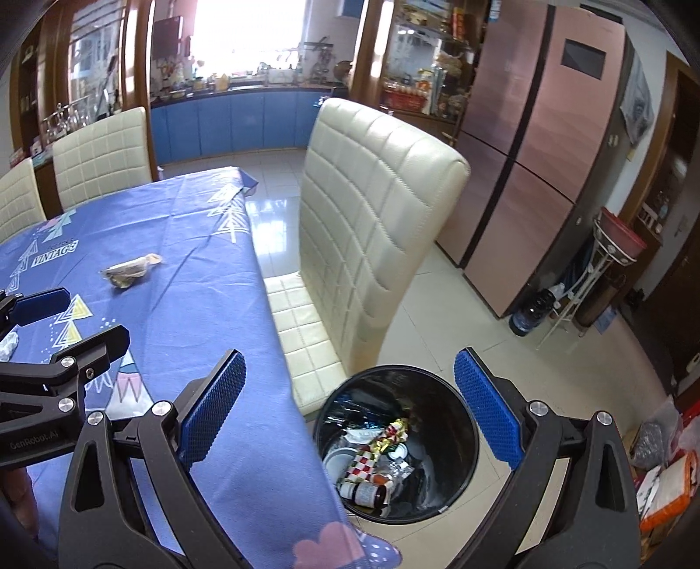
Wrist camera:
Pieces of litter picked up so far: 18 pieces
Given the trash bin at [459, 481] and the checkered wrapper at [372, 457], return the one closer to the camera.
Answer:
the trash bin
Estimate the depth separation of the surface at [158, 131] relative to the chair at [363, 227]. Answer in centimetres. No need to be exact.
Answer:
166 cm
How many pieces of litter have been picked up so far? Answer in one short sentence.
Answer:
So far, 18 pieces of litter have been picked up.
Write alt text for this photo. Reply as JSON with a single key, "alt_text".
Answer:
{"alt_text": "A gripper with blue pads in a home dining area, with cream padded seating, a patterned blue tablecloth and an open black trash container"}
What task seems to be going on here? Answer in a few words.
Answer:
Clearing trash off the table
Between the surface at [502, 342] and the small brown bottle at [363, 492], what's closest to the camera?
Answer:
the small brown bottle at [363, 492]
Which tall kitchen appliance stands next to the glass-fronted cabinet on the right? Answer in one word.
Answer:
Refrigerator
